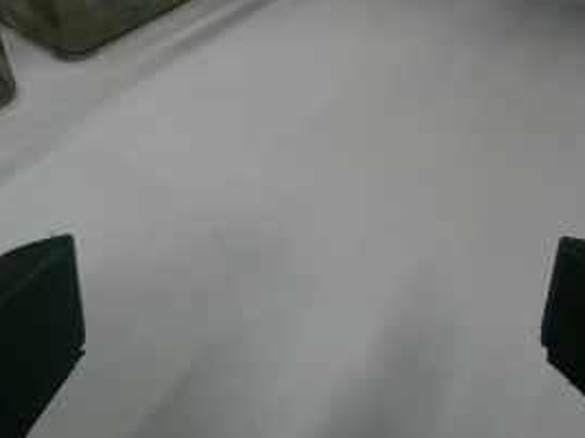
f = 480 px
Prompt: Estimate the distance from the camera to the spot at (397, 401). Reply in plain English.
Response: Estimated at 13.1 cm.

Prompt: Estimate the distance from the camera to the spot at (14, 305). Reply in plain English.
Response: Estimated at 6.3 cm.

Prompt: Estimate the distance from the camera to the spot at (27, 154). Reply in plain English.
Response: Estimated at 16.6 cm.

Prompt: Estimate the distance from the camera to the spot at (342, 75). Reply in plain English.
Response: Estimated at 22.7 cm.

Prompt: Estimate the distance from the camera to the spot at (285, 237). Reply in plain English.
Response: Estimated at 16.1 cm.

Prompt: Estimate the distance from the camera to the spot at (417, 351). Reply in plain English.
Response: Estimated at 14.2 cm.

